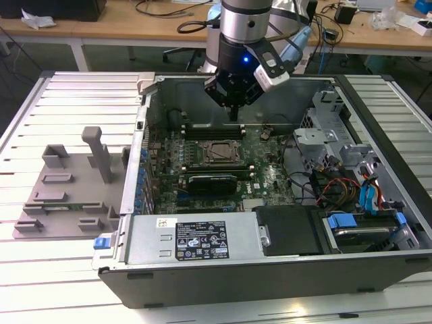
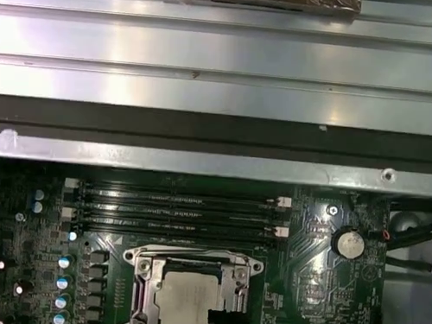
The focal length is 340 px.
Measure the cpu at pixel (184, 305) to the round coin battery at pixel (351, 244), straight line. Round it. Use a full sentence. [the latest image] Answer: A string stretched from the cpu at pixel (184, 305) to the round coin battery at pixel (351, 244) would measure 0.13 metres.
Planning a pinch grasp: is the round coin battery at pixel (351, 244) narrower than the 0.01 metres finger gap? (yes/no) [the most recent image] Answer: no
